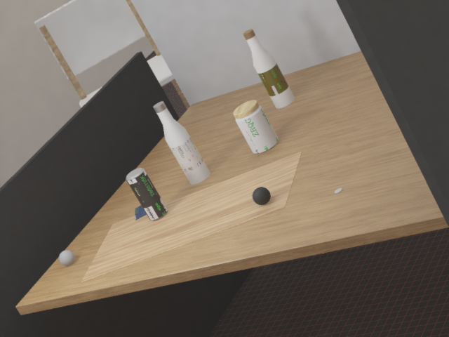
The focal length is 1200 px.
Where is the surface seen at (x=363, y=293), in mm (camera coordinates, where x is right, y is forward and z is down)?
(405, 3516, 366)

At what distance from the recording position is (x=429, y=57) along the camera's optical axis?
7.772 ft

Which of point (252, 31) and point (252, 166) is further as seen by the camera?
point (252, 31)

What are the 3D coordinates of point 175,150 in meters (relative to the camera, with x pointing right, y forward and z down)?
(-0.128, 3.120, -0.046)

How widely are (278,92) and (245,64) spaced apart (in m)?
0.33

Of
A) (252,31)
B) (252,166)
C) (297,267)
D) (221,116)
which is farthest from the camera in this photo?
(297,267)

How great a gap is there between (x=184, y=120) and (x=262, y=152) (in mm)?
640

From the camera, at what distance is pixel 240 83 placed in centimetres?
367.8

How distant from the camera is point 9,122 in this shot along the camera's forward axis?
6.45 metres

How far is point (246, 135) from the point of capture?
10.152 ft

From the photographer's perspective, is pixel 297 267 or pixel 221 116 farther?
pixel 297 267

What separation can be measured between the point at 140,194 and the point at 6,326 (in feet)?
1.63

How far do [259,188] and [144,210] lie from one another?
478 millimetres

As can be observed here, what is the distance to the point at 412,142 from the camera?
225.4cm

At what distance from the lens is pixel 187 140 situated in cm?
311.7

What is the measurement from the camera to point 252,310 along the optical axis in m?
3.77

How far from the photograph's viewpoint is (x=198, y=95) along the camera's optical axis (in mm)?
3772
